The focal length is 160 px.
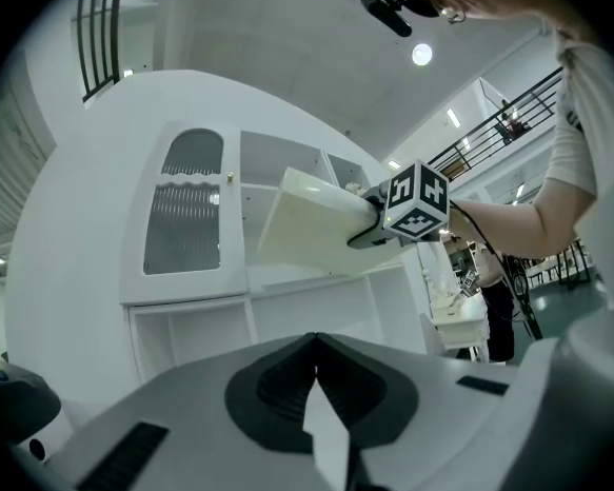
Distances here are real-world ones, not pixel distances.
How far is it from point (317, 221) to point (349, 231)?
0.07 meters

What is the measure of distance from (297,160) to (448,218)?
0.75m

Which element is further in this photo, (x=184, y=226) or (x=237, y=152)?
(x=237, y=152)

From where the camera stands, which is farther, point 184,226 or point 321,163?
point 321,163

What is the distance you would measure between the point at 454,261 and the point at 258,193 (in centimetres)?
727.1

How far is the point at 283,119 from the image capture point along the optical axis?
1.15m

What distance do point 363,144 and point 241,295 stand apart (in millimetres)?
6033

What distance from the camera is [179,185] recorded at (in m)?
0.36

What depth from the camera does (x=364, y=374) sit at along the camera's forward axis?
0.06 meters

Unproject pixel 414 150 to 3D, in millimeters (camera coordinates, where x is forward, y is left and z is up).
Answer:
(4448, -3689, 3374)

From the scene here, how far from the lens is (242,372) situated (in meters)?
0.06

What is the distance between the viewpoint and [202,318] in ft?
1.50

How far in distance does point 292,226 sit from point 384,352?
0.811ft

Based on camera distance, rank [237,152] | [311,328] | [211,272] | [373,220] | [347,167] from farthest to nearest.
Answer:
[347,167] > [311,328] > [237,152] > [211,272] > [373,220]

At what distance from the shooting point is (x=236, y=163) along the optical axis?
1.529ft

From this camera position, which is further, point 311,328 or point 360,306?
point 360,306

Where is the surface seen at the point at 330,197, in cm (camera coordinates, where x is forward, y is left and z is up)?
(25.2, -3.7, 7.8)

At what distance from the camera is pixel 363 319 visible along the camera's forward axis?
753 mm

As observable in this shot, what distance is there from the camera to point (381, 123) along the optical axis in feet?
13.18

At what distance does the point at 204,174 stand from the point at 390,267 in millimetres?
772

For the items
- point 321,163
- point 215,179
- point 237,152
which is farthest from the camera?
point 321,163

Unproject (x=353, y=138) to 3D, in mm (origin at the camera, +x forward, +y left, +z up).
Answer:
(4562, -1481, 3513)

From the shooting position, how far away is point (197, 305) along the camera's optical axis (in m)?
0.30
